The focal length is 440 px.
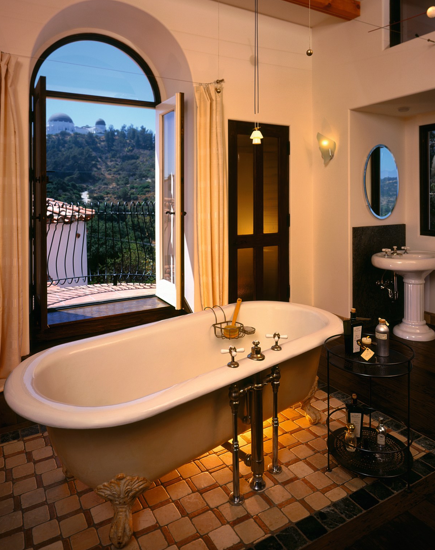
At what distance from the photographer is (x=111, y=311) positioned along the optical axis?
4599 millimetres

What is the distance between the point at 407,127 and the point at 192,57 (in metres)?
2.44

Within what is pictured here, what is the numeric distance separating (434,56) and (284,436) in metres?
3.21

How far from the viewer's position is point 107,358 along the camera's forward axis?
2418mm

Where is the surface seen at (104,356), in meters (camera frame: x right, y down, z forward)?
(-0.62, 0.45, 2.40)

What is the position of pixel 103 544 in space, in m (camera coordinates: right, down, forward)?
(-0.48, 1.12, 1.83)

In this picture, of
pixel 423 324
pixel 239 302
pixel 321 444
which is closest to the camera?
pixel 321 444

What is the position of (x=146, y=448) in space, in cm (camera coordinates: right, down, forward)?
(-30, 73, 184)

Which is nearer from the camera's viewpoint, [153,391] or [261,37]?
[153,391]

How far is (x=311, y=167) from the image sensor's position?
193 inches

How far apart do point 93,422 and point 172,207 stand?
323cm

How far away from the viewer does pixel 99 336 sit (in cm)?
245

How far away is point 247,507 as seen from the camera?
2046 mm

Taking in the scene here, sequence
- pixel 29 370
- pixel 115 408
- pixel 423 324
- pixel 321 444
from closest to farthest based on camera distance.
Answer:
pixel 115 408 < pixel 29 370 < pixel 321 444 < pixel 423 324

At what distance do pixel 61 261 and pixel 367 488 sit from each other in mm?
5474

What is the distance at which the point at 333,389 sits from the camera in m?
3.26

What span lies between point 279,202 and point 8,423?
129 inches

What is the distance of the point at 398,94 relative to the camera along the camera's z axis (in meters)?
3.84

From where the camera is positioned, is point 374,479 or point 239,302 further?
point 239,302

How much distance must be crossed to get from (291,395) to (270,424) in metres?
0.36

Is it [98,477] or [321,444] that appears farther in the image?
[321,444]

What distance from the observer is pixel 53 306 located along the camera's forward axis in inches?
201

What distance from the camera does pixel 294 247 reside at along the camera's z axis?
4884mm
